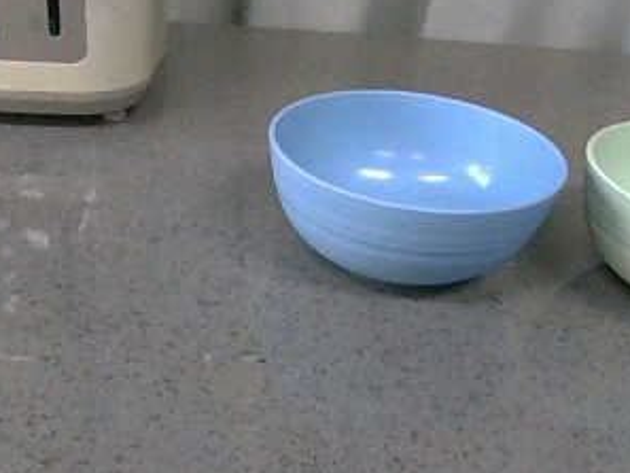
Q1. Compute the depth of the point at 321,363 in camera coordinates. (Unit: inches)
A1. 13.2

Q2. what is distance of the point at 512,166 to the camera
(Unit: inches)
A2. 16.8

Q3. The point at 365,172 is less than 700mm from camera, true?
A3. Yes.

